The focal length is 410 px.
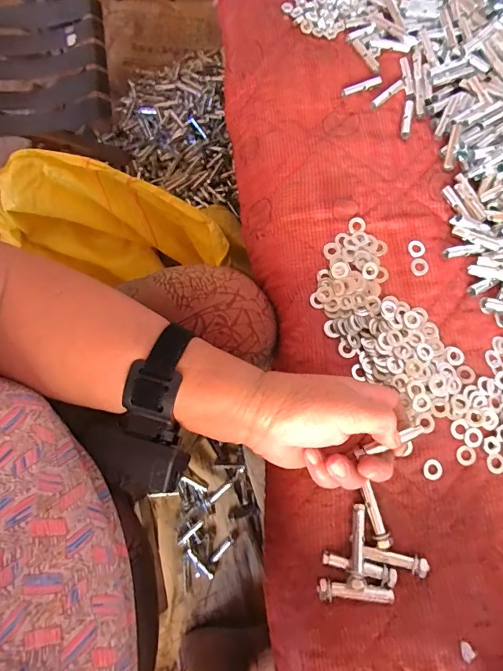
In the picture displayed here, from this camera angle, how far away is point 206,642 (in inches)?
24.70

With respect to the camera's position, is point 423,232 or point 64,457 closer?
point 64,457

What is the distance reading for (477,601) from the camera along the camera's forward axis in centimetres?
31.4

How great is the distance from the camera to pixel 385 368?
355mm

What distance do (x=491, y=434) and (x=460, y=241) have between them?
0.174 meters

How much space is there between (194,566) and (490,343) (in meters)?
0.576

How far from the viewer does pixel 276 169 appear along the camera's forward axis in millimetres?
396

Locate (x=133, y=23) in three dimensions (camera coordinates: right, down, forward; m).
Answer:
(-0.257, -0.681, 0.857)

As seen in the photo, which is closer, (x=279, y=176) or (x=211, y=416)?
(x=211, y=416)

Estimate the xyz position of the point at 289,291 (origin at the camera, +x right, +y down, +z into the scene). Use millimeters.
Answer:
(36, -42, 379)

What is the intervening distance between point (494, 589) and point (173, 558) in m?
0.516

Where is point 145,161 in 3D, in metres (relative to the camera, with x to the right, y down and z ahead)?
(-0.210, -0.348, 0.806)

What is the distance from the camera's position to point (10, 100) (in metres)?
0.669

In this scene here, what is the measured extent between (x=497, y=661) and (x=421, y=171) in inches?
15.86

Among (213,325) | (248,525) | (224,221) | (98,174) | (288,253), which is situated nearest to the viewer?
(213,325)

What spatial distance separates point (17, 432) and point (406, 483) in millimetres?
289

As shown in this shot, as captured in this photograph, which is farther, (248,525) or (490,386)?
(248,525)

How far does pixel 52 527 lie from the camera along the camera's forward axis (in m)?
0.273

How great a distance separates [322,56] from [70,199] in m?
0.329

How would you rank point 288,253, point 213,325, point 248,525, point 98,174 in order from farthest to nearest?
point 248,525 > point 98,174 > point 288,253 > point 213,325

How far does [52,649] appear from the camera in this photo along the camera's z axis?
0.835ft

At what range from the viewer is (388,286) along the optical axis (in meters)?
0.369

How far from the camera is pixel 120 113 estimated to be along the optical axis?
0.818 meters
